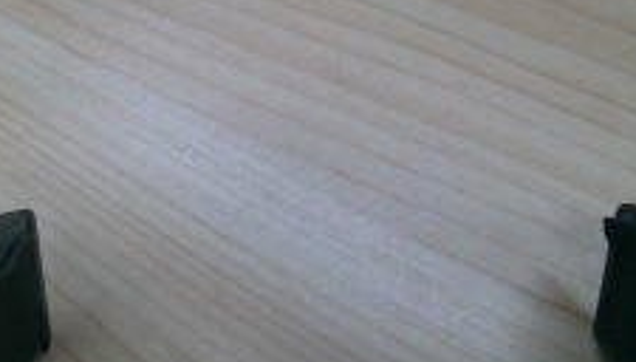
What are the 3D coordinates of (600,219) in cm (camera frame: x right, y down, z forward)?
(5.1, 0.7, 11.5)

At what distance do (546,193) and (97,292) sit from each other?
8.2 cm

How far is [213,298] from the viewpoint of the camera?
0.337 ft

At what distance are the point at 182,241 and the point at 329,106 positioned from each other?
4.0cm

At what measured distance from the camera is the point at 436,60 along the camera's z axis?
129 mm

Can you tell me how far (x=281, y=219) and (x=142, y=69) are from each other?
0.143 ft

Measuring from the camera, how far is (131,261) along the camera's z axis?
4.12 inches

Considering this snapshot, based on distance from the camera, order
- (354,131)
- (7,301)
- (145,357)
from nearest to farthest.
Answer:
1. (7,301)
2. (145,357)
3. (354,131)

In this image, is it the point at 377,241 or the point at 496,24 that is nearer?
the point at 377,241

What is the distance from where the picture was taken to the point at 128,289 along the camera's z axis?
4.03 inches

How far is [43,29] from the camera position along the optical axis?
4.99 inches

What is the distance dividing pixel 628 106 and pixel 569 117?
13 millimetres

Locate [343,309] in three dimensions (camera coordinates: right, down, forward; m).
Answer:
(0.004, 0.022, 0.104)

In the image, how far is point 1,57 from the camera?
4.83 inches

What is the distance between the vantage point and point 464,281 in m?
0.108

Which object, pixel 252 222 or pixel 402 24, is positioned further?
pixel 402 24

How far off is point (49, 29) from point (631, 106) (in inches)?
4.74

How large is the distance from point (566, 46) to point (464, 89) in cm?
2.5

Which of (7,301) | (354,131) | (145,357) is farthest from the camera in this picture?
(354,131)

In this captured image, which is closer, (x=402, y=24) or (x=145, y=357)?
(x=145, y=357)

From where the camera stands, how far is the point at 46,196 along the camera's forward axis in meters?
0.109

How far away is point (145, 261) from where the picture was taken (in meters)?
0.105

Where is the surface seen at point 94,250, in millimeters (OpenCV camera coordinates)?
(-39, 12, 105)
